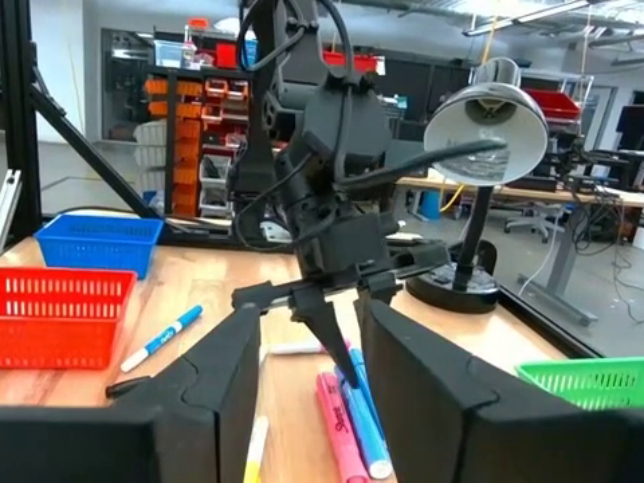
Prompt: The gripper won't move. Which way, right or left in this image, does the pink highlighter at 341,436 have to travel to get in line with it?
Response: Left

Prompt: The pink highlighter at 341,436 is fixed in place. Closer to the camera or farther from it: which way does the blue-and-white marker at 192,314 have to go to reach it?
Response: Closer

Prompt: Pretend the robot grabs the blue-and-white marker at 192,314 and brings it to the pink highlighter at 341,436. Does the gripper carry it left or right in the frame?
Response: Right

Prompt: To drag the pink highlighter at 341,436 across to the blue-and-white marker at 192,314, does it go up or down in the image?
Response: Up

